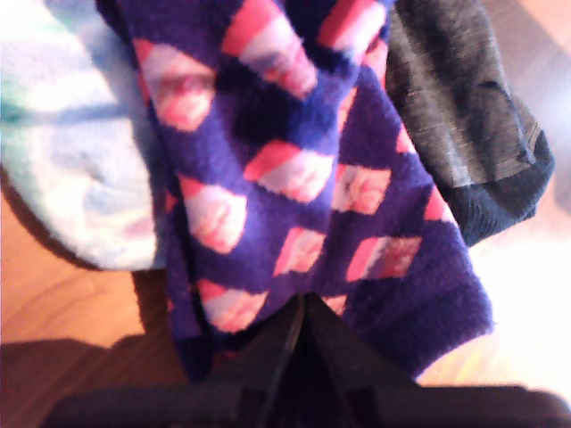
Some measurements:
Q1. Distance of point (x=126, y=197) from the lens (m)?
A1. Approx. 0.099 m.

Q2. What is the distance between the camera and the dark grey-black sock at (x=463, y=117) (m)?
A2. Approx. 0.152 m.

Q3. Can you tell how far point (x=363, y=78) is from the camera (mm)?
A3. Approx. 108 mm.

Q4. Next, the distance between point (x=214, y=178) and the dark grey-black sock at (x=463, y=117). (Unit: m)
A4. Approx. 0.106 m.

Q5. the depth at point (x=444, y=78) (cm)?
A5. Approx. 14.9 cm.

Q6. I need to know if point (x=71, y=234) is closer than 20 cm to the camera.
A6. Yes.

